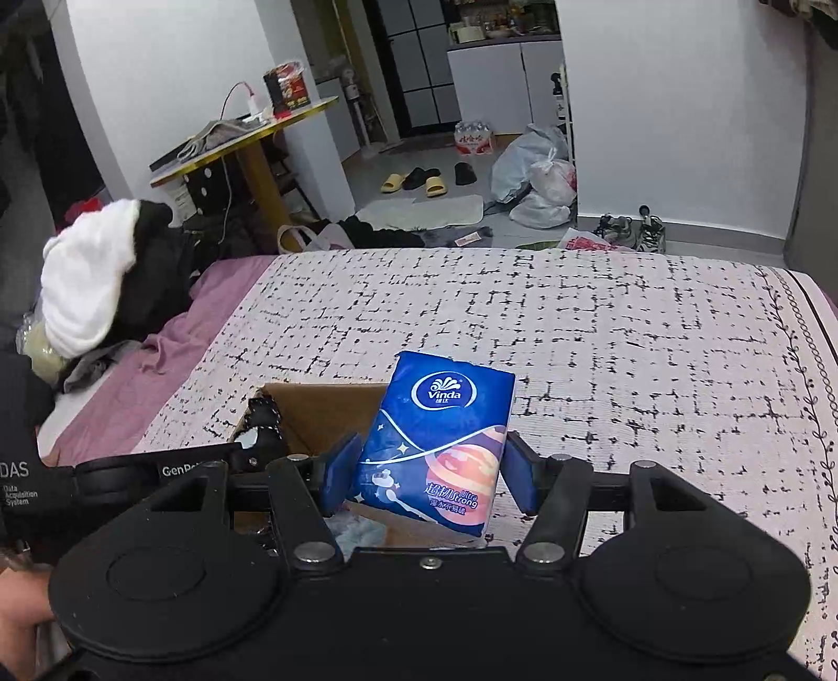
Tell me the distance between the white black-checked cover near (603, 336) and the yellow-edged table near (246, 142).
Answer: Estimated: 74.3 cm.
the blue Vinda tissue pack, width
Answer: 4.4 cm or so.
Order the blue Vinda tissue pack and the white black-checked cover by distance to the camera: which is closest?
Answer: The blue Vinda tissue pack is nearer.
